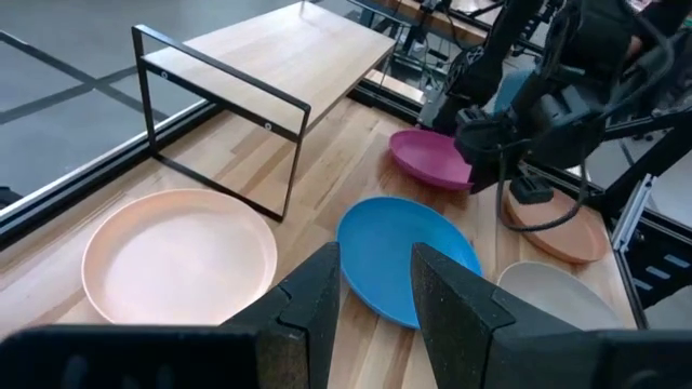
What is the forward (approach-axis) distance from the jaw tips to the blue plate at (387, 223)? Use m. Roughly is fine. 0.36 m.
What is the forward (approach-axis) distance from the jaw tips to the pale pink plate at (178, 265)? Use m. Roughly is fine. 0.23 m.
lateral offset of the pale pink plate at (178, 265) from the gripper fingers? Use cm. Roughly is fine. Left by 19 cm.
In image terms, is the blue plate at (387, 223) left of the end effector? No.
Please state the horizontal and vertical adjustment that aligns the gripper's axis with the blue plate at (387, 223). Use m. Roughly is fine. Right by 0.04 m, down by 0.15 m.
